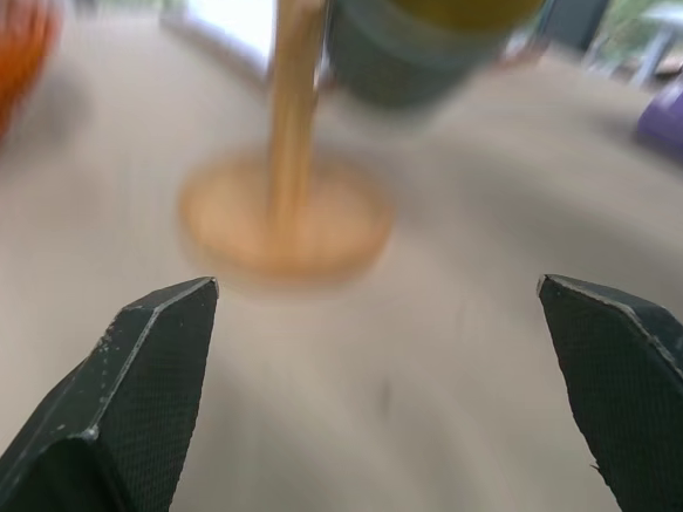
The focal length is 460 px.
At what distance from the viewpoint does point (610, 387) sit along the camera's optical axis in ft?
0.248

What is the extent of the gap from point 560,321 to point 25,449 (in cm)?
9.2

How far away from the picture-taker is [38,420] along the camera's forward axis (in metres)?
0.058

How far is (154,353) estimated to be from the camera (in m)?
0.069

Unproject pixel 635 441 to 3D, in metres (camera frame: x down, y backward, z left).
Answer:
(0.028, -0.069, -0.044)

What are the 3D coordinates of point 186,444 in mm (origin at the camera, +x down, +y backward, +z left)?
(34, -81, 28)

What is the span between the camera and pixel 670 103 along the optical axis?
438 mm

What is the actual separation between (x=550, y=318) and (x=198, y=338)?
72mm

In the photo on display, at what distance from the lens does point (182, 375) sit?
0.260ft

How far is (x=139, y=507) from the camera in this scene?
0.205ft

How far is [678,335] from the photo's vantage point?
2.68 inches

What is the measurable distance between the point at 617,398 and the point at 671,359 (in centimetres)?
1.3

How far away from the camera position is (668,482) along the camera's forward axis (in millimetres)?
62

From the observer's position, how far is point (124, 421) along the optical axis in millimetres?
61

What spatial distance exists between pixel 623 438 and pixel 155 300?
80mm

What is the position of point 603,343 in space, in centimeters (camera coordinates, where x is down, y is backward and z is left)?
(1.5, -7.8, -4.5)

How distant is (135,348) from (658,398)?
74 millimetres
